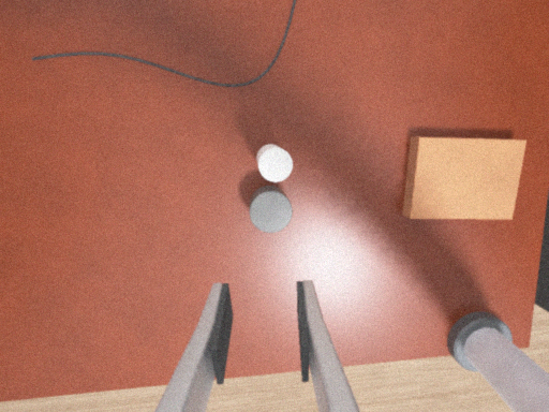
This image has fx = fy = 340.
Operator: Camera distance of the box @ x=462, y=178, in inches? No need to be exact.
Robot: 17 inches
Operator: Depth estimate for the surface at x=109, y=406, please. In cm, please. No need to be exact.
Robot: 142 centimetres
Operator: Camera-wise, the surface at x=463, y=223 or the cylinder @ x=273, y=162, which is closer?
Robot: the cylinder @ x=273, y=162
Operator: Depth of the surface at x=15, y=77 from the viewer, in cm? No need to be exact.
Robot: 39 centimetres
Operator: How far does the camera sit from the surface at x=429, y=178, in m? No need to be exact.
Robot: 0.43 metres
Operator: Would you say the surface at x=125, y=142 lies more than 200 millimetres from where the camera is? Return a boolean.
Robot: true
